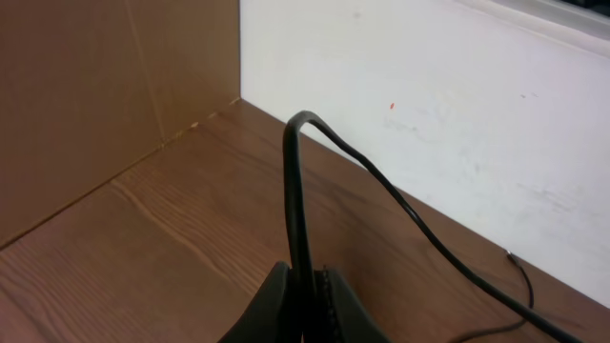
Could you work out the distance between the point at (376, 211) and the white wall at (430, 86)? 25.0 centimetres.
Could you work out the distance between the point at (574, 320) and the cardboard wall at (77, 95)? 86.5 centimetres.
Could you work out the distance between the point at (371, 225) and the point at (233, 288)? 26.8 centimetres.
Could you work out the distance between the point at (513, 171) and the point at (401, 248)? 22.3 centimetres.
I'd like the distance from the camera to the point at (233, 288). 46.9 centimetres.
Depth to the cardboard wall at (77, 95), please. 44.2 centimetres.
